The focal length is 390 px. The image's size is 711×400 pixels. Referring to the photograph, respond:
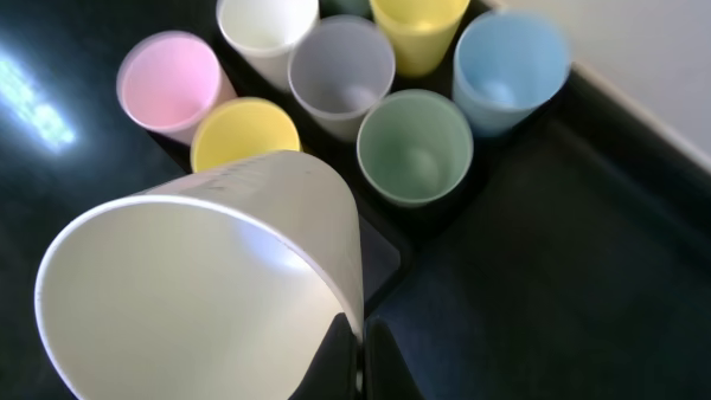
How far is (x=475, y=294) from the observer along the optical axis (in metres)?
0.331

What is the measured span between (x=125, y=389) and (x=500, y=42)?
0.306 m

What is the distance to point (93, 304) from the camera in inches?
4.19

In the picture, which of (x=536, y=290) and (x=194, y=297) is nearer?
(x=194, y=297)

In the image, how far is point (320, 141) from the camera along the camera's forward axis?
1.142 ft

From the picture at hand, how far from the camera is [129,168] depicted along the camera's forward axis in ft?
1.261

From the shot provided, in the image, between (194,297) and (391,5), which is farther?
(391,5)

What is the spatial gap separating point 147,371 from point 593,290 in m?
0.338

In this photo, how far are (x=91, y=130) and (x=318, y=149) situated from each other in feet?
0.784

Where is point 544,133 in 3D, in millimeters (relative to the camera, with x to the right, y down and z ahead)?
(174, -61, 352)

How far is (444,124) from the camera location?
289 mm

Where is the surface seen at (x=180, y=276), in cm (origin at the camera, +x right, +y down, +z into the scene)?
(-6.1, 2.7, 13.4)

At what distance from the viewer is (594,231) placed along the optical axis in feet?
1.091

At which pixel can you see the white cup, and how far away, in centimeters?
(194,295), 13.6 centimeters

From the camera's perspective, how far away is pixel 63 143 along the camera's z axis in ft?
1.292

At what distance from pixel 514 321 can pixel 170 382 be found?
28.7 centimetres

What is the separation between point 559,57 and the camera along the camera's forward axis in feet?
0.869

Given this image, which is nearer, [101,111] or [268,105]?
[268,105]
